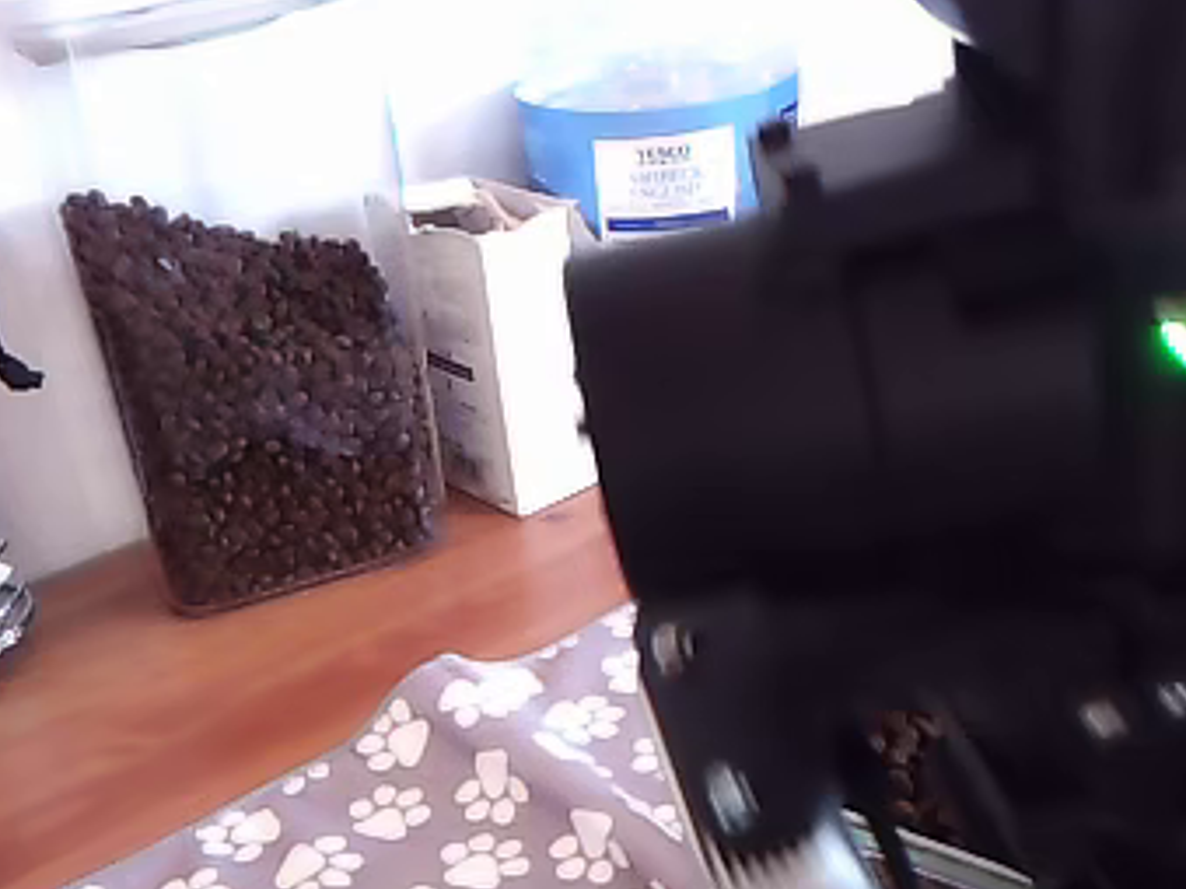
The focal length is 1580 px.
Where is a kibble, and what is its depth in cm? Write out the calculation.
Location: (264, 365)
Opposite edges: (221, 225), (323, 578)
Size in the image = √((323 - 221)² + (578 - 225)²) = 367 px
Actual size ≈ 17.2 cm
Depth = focal length × actual size / size in the image = 1580 × 17.2 / 367 = 74.0 cm
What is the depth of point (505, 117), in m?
0.871
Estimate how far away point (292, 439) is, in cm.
72.7
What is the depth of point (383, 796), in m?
0.602
